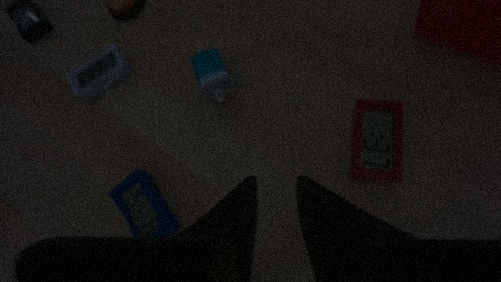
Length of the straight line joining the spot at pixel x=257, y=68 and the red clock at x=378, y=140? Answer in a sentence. I get 5 inches.
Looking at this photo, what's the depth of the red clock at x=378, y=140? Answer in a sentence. I'd say 8 inches.
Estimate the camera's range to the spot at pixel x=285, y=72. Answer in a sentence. It's roughly 9 inches from the lens.
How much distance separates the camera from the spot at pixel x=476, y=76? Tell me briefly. Maybe 8 inches.
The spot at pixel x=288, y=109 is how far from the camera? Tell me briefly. About 9 inches.
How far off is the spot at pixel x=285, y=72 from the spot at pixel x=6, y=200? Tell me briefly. Looks like 12 inches.
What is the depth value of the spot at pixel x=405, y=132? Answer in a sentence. It's 8 inches away.
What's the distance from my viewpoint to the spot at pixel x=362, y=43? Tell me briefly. Roughly 9 inches.
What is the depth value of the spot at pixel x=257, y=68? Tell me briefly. 10 inches, roughly.
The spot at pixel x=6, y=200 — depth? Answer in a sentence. It's roughly 10 inches from the lens.
